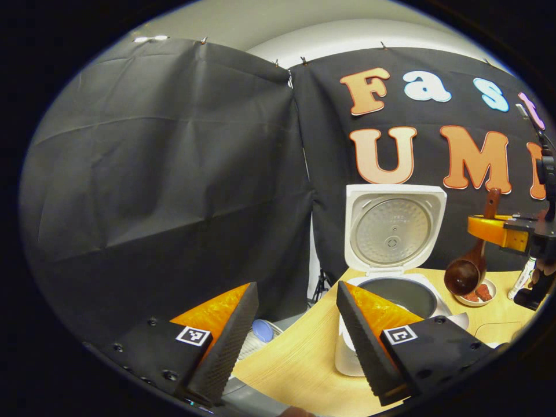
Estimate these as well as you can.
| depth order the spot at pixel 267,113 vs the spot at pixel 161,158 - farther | the spot at pixel 267,113 |
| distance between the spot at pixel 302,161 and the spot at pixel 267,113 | 36.6 centimeters |
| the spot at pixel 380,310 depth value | 8.5 centimeters |
